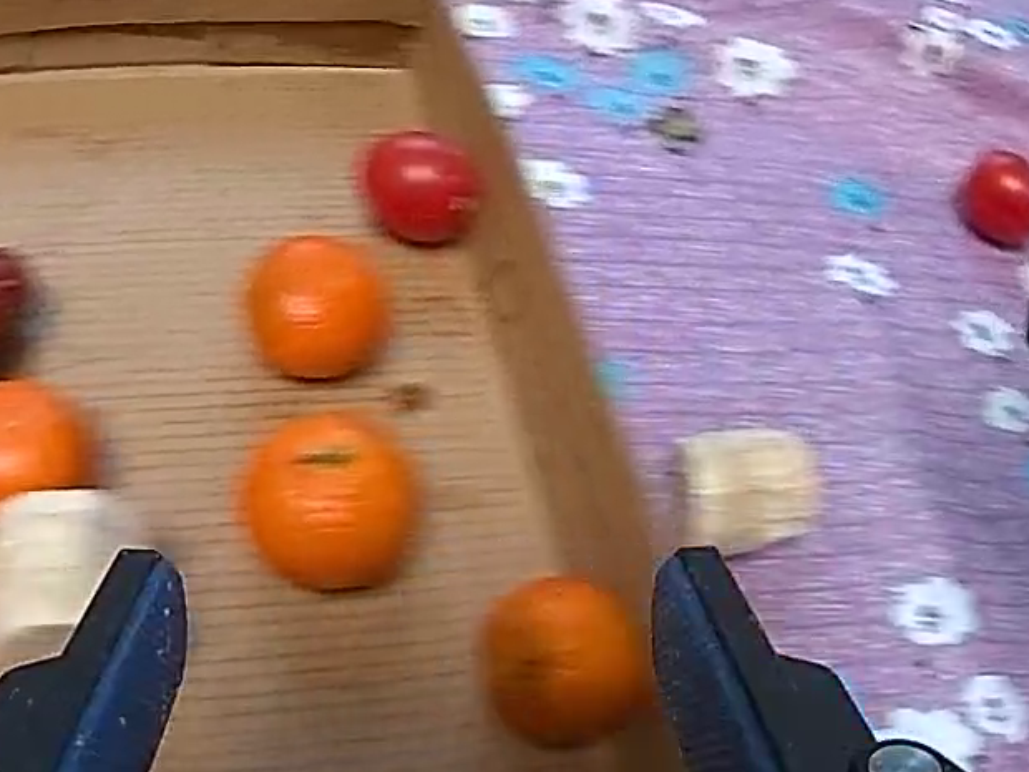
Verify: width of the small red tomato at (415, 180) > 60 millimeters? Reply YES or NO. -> NO
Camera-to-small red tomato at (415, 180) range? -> ~265 millimeters
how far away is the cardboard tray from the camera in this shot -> ~299 millimeters
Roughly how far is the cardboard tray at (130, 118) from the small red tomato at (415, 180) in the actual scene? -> ~96 millimeters
